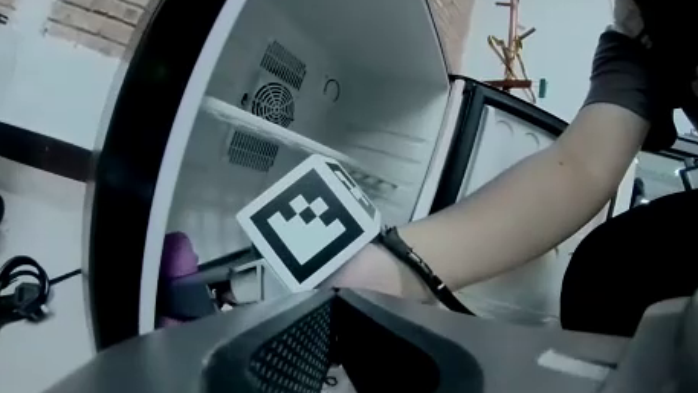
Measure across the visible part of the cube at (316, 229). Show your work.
Actual span ≈ 6.4 cm
Opposite edges: (278, 181), (343, 264)
Span in the image = √((343 - 278)² + (264 - 181)²) = 105 px
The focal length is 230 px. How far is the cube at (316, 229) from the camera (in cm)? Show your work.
Distance from the camera = focal length × actual span / span in the image = 230 × 6.4 / 105 = 14.0 cm
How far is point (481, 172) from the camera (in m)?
0.341
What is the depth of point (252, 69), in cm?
30.1
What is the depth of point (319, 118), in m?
0.435
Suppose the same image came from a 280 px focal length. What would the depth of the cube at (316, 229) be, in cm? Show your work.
Distance from the camera = focal length × actual span / span in the image = 280 × 6.4 / 105 = 17.1 cm
